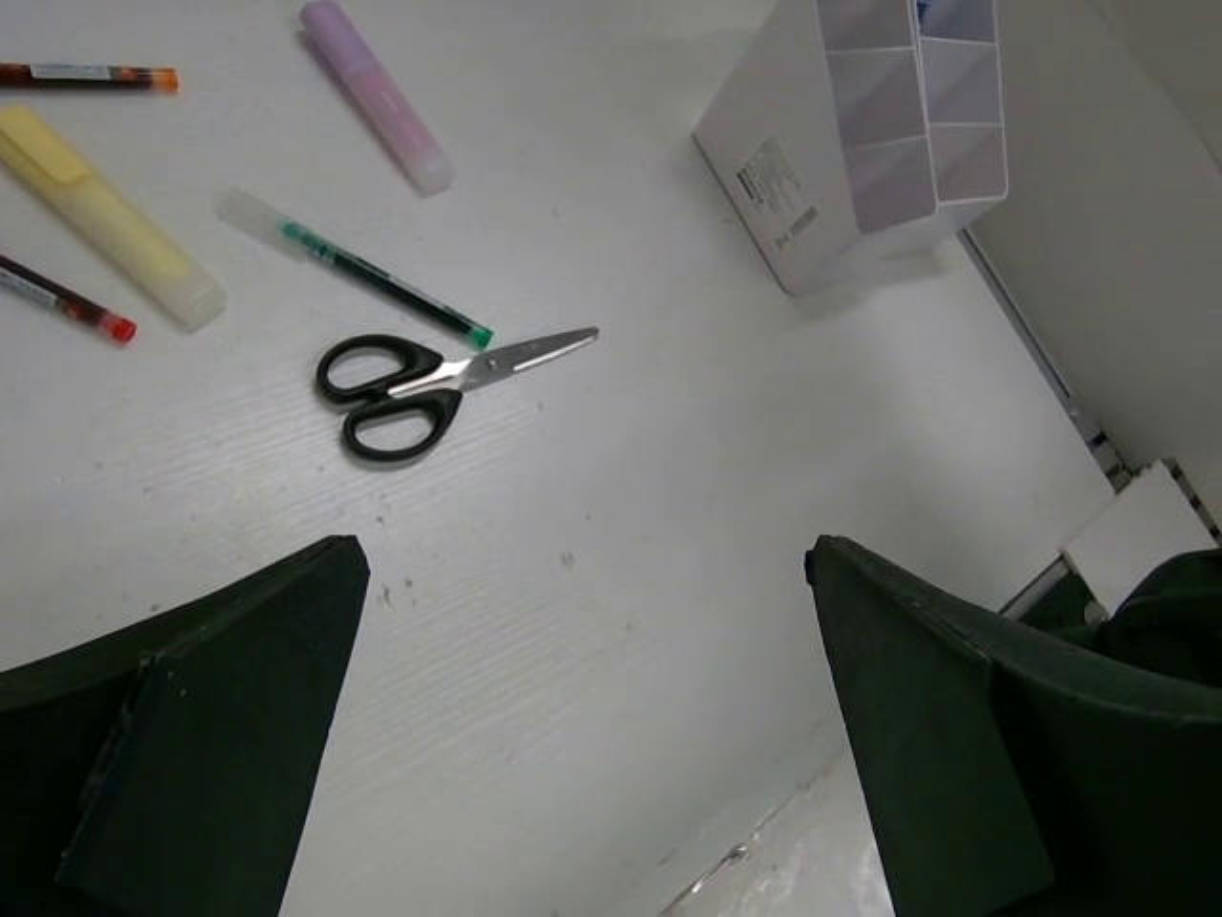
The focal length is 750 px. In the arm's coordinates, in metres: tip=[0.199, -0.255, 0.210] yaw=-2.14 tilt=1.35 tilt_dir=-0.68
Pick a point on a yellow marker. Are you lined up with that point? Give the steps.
Yellow marker: pixel (35, 151)
Where the gripper would land if lowered vertically: (401, 690)
Gap right in the image ≈ -0.180 m
Gap up in the image ≈ 0.208 m
Image right, in the arm's axes = (cos(yaw), sin(yaw)) = (cos(-2.14), sin(-2.14)) = (-0.539, -0.842)
Image up, in the arm's axes = (-sin(yaw), cos(yaw)) = (0.842, -0.539)
Move = gap right × image right + gap up × image up = -0.180 × (-0.539, -0.842) + 0.208 × (0.842, -0.539) = (0.272, 0.039) m
Goal = tip + move = (0.199, -0.255) + (0.272, 0.039) = (0.471, -0.216) m
Distance to move = √(0.272² + 0.039²) = 0.275 m
Lined up (within 0.02 m)? 0.275 ≥ 0.02, so no
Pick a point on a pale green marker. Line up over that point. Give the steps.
Pale green marker: pixel (239, 209)
Where the gripper would land if lowered vertically: (401, 690)
Gap right in the image ≈ -0.103 m
Gap up in the image ≈ 0.219 m
Image right, in the arm's axes = (cos(yaw), sin(yaw)) = (cos(-2.14), sin(-2.14)) = (-0.539, -0.842)
Image up, in the arm's axes = (-sin(yaw), cos(yaw)) = (0.842, -0.539)
Move = gap right × image right + gap up × image up = -0.103 × (-0.539, -0.842) + 0.219 × (0.842, -0.539) = (0.240, -0.031) m
Goal = tip + move = (0.199, -0.255) + (0.240, -0.031) = (0.439, -0.286) m
Distance to move = √(0.240² + (-0.031)²) = 0.242 m
Lined up before the move (within 0.02 m)? 0.242 ≥ 0.02, so no
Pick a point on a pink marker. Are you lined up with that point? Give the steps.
Pink marker: pixel (333, 33)
Where the gripper would land if lowered vertically: (401, 690)
Gap right in the image ≈ -0.080 m
Gap up in the image ≈ 0.336 m
Image right, in the arm's axes = (cos(yaw), sin(yaw)) = (cos(-2.14), sin(-2.14)) = (-0.539, -0.842)
Image up, in the arm's axes = (-sin(yaw), cos(yaw)) = (0.842, -0.539)
Move = gap right × image right + gap up × image up = -0.080 × (-0.539, -0.842) + 0.336 × (0.842, -0.539) = (0.326, -0.114) m
Goal = tip + move = (0.199, -0.255) + (0.326, -0.114) = (0.525, -0.369) m
Distance to move = √(0.326² + (-0.114)²) = 0.345 m
Lined up (within 0.02 m)? 0.345 ≥ 0.02, so no
